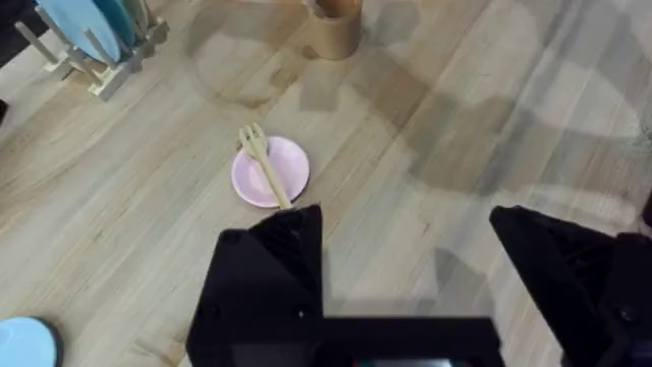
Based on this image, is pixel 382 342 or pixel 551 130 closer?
pixel 382 342

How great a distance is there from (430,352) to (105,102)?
1.516 ft

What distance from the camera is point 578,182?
0.378 metres

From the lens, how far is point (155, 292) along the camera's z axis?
34.5 cm

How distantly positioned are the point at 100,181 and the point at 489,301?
0.403 meters

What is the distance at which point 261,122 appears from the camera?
41.4 cm

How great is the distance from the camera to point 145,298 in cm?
34.3

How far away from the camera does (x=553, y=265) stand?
133 millimetres

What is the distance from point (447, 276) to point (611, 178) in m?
0.204

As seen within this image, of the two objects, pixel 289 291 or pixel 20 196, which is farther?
pixel 20 196

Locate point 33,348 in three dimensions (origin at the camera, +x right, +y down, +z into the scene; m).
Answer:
(-0.251, 0.139, 0.321)

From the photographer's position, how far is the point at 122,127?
0.416 m

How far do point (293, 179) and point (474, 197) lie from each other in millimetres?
183

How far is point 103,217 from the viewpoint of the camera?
0.375 m

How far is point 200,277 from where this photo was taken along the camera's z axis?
1.145 ft

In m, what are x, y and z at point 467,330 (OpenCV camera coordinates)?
(0.034, 0.034, 0.088)

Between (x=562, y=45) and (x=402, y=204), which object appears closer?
(x=402, y=204)

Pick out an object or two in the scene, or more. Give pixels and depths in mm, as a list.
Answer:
- light blue plate (20,342): 324 mm
- wooden fork (264,166): 375 mm
- pink plate (288,175): 381 mm
